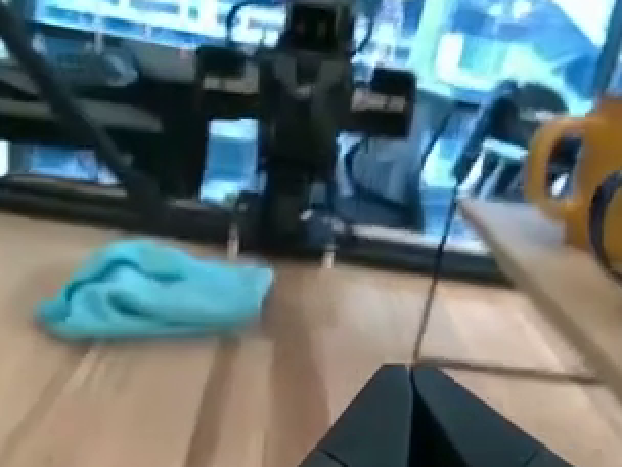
Nearer to camera: the surface at (x=246, y=441), or the surface at (x=86, y=347)? surface at (x=246, y=441)
Distance of the surface at (x=330, y=187) from the lens (centimetres)? 77.0
Tell me the distance from the camera to the surface at (x=105, y=205). Measure in centimetres. 77.2
What's the camera's distance to the surface at (x=72, y=246) (centimetres)? 68.6
Does the camera see the surface at (x=9, y=416) from a shorter distance than the surface at (x=185, y=304)? Return a boolean. true
I want to know how far the surface at (x=9, y=416) is from the surface at (x=86, y=347). Measure in centimetres. 9.9
What's the 3D distance the surface at (x=246, y=441) to the surface at (x=185, y=304) (centimetres)? 15.0
